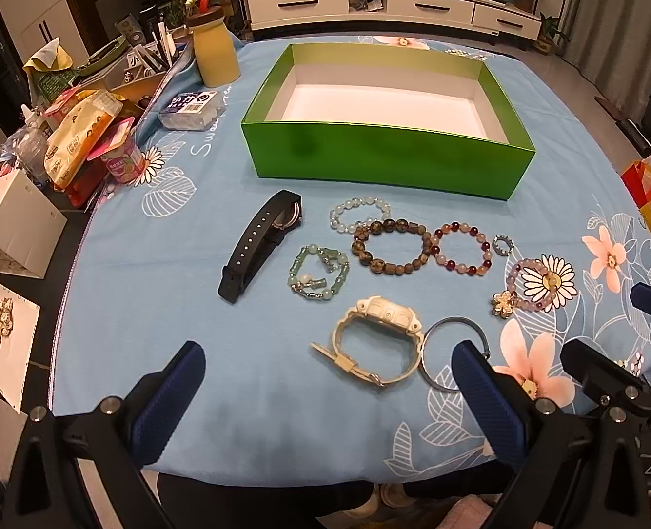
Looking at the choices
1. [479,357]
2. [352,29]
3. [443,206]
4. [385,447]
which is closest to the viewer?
[479,357]

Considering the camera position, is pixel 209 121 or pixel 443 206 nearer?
pixel 443 206

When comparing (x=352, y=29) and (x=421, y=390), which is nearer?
(x=421, y=390)

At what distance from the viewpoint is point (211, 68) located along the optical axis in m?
0.389

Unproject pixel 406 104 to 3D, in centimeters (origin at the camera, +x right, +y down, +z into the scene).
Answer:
(11.0, -21.6, 35.4)

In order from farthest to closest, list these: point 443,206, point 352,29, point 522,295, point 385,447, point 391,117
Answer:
1. point 352,29
2. point 391,117
3. point 443,206
4. point 522,295
5. point 385,447

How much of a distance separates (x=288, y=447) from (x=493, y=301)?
0.201 meters

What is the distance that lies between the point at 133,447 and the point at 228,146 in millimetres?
346

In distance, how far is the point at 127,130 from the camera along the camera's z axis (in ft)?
0.920

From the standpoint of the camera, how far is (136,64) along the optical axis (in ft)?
1.250

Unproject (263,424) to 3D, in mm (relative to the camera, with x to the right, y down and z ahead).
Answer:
(-46, 118, 195)

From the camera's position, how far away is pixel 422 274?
0.244 metres

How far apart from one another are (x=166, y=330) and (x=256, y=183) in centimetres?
17.3

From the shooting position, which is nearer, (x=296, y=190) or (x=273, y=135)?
(x=273, y=135)

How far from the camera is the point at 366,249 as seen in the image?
258 mm

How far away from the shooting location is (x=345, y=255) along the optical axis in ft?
0.823

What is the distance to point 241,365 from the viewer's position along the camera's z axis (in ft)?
0.710

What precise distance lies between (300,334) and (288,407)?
0.057 m

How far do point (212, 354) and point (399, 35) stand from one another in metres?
2.026

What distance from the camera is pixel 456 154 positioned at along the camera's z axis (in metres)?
0.238

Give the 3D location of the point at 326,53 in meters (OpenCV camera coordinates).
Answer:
(0.001, -0.290, 0.339)

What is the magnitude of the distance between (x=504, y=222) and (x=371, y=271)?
0.152 metres

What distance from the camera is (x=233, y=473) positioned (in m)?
0.176
